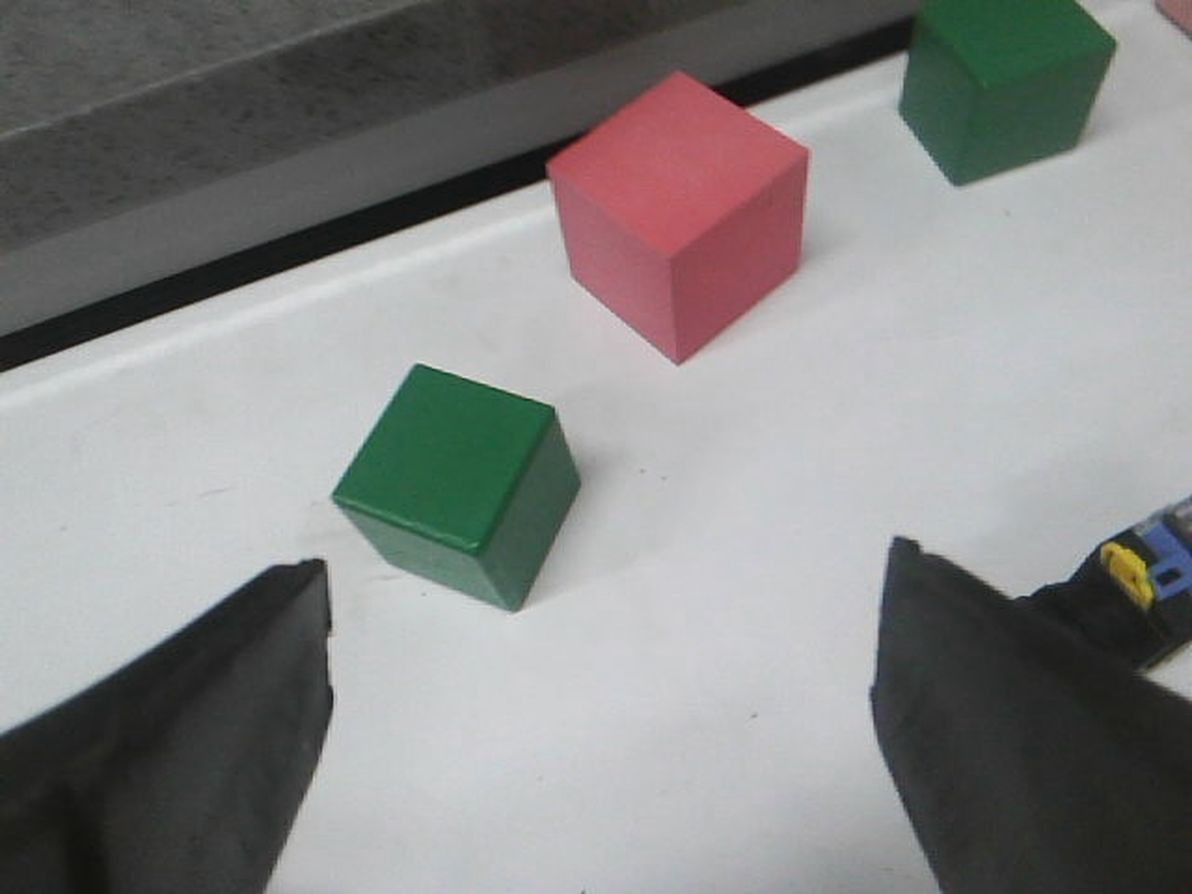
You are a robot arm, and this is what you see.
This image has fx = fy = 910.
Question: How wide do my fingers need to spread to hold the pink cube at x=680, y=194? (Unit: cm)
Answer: Around 9 cm across.

